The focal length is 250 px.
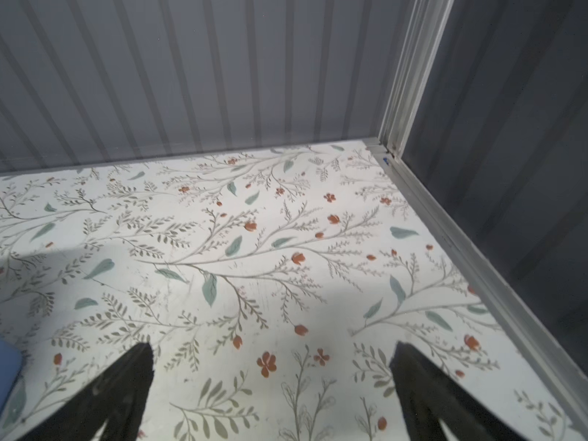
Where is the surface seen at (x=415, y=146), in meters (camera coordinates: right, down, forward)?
(0.214, -0.123, 0.455)

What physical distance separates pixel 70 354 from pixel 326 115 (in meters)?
0.462

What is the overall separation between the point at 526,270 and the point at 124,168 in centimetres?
55.9

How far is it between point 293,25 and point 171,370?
42.6cm

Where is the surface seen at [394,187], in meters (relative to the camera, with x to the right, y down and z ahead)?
(0.142, -0.044, 0.365)

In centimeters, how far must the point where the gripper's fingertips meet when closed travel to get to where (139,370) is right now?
4.6

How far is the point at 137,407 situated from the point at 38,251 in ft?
1.041

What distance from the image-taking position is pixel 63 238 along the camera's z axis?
0.287 m

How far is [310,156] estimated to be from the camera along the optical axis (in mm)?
419

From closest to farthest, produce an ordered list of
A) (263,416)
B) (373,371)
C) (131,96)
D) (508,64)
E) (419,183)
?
(263,416), (373,371), (508,64), (131,96), (419,183)

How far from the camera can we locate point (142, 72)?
355 mm

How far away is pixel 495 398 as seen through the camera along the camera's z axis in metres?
0.199

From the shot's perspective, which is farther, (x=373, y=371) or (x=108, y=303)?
(x=108, y=303)

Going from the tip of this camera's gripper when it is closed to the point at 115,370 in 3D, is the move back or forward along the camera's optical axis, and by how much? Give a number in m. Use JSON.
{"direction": "back", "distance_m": 0.022}

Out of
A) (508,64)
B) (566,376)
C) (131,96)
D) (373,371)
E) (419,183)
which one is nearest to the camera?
(373,371)

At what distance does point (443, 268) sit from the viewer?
275mm

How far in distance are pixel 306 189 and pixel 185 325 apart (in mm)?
224

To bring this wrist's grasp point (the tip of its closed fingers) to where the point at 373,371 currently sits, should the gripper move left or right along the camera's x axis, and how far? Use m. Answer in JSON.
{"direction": "right", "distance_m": 0.072}

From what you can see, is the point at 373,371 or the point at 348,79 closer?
the point at 373,371

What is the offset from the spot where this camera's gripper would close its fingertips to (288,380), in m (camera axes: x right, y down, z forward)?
(0.004, 0.070, 0.104)

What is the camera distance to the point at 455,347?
22.3 cm

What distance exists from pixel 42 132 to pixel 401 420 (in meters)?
0.604

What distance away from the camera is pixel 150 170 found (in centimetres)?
38.4

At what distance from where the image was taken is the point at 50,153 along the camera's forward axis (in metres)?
0.404

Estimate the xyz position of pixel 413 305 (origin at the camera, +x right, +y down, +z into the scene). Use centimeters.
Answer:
(11.2, 7.5, 24.6)

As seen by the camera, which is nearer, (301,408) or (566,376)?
(301,408)

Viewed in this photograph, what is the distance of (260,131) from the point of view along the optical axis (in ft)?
1.487
